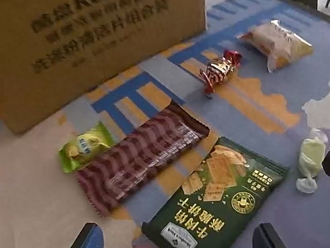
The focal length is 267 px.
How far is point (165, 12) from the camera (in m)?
0.22
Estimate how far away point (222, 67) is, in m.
0.21
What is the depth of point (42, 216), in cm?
17.5
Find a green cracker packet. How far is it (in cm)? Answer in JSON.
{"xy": [215, 201], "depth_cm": 15.2}
